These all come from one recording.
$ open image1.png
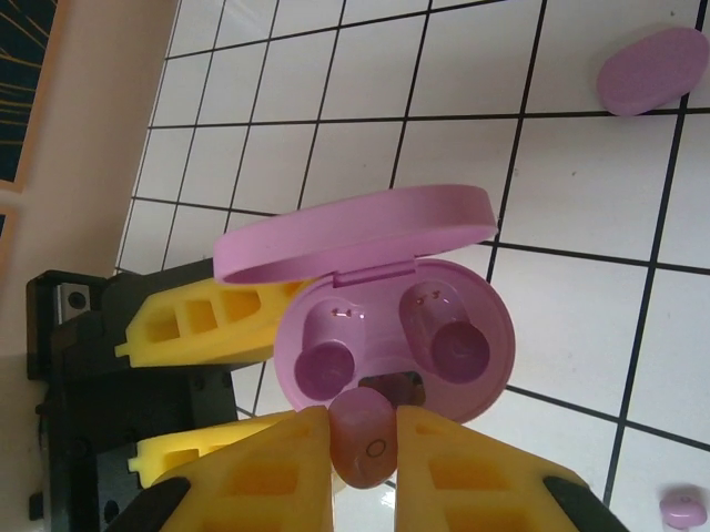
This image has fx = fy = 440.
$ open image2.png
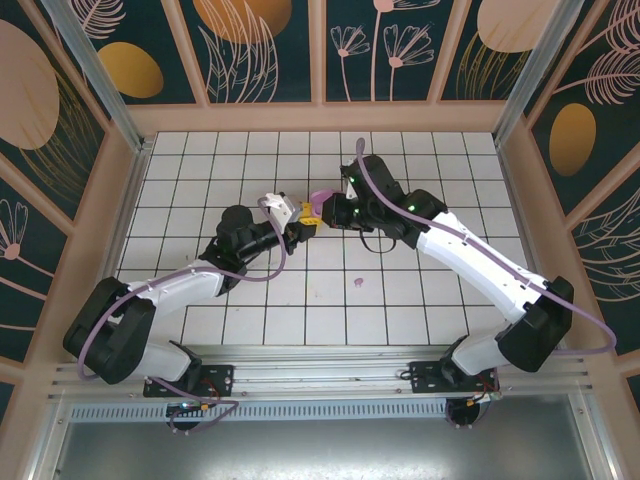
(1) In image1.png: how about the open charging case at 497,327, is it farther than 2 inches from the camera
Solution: Yes
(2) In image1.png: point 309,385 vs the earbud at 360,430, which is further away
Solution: Point 309,385
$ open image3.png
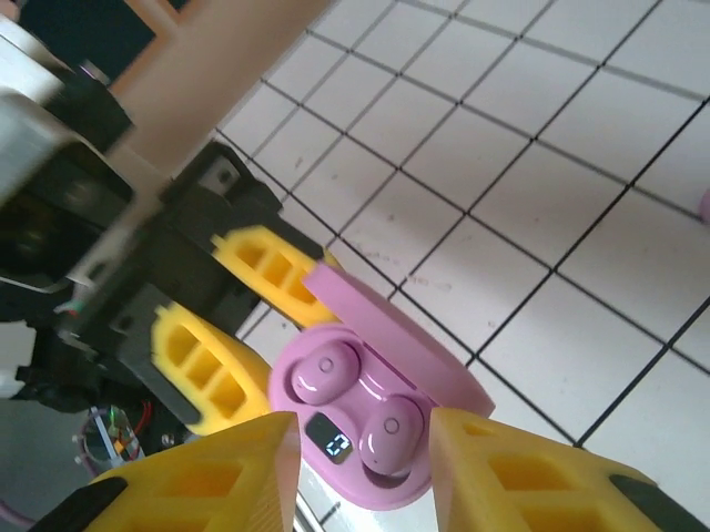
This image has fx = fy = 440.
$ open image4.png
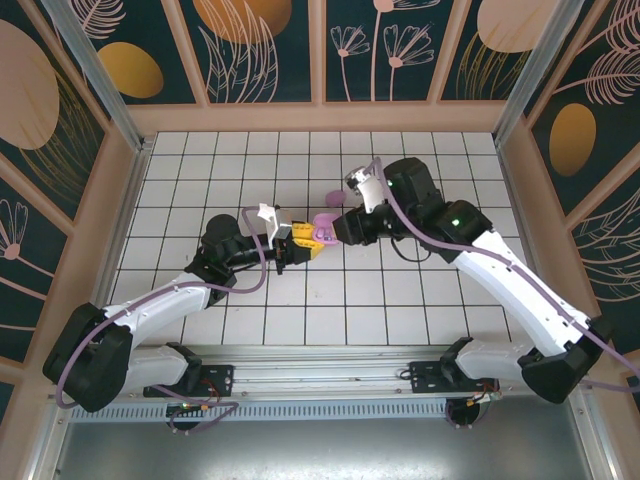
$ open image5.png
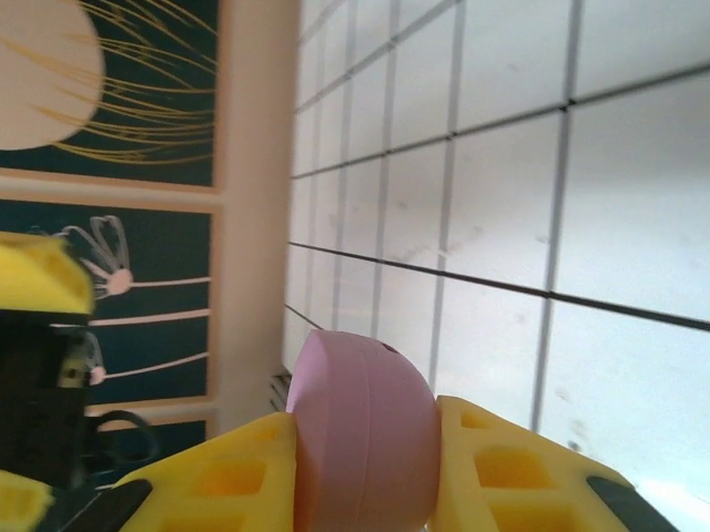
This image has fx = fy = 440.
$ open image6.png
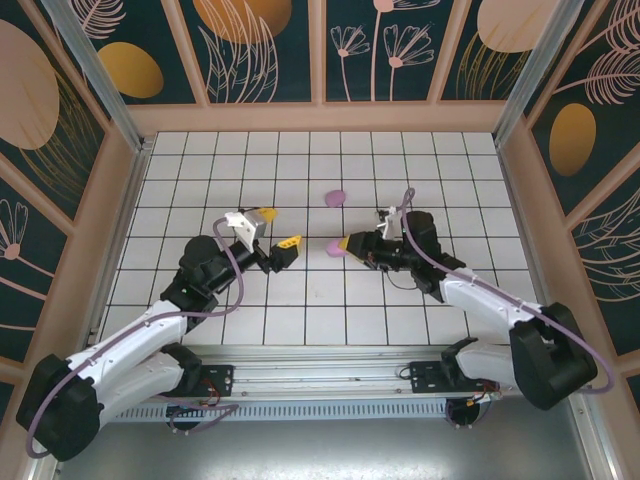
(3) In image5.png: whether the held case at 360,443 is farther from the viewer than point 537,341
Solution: No
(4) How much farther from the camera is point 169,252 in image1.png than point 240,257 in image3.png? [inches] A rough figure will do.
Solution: 15 inches
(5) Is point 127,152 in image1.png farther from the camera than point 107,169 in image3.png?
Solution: Yes
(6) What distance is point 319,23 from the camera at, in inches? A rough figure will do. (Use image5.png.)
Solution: 23 inches
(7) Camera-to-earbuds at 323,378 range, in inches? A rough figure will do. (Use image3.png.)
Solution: 5 inches
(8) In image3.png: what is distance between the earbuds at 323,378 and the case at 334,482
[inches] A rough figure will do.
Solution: 1 inch
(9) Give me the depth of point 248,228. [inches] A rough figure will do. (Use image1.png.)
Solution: 3 inches
